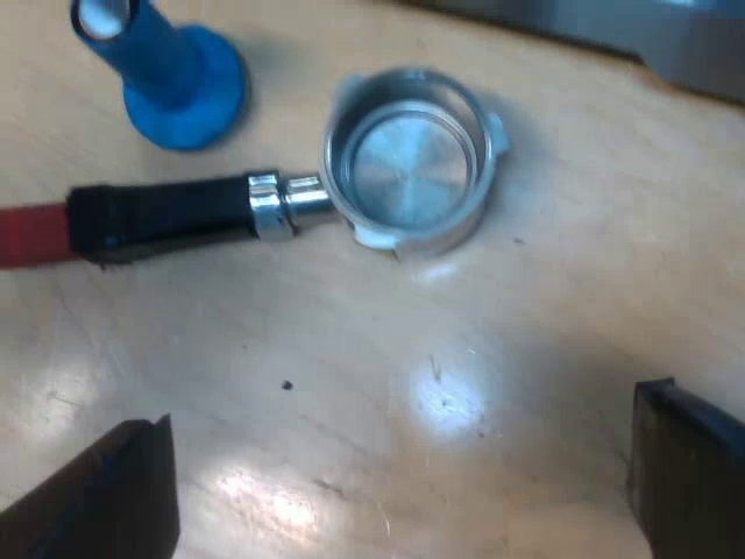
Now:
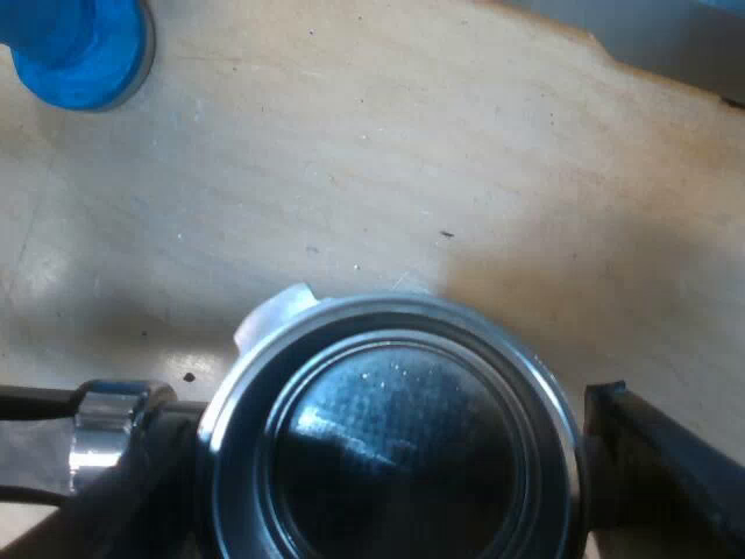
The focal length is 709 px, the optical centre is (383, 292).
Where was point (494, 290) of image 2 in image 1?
[564, 284]
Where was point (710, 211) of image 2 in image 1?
out of view
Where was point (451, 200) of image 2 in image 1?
[519, 209]
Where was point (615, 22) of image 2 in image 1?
[657, 46]
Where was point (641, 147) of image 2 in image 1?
[682, 154]
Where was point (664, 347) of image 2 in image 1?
[722, 324]
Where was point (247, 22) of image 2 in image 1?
[330, 72]
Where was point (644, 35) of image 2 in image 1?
[681, 55]
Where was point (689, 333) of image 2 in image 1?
out of view
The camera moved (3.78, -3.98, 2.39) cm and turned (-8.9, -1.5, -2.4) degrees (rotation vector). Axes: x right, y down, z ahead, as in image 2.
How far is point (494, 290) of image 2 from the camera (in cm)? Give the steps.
Match in image 1: (564, 284)
Lens distortion: small
Without the rotation = (564, 284) rotated by (8.9, 1.5, 2.4) degrees = (589, 181)
Parallax in y = 181 - 290 = -109 px
Pixels from centre = 181 - 292 = -111 px
Depth = (focal length · move down - pixels from centre · move ahead) / parallax = (709 · (-3.98) - (-111) · 2.39) / (-109) = (-2821.82 - (-265.29)) / (-109) = -2556.53 / (-109) = 23.5 cm
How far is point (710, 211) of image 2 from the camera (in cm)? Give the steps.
Match in image 1: out of view, so can't triangulate
Estimated depth ≈ 22.2 cm
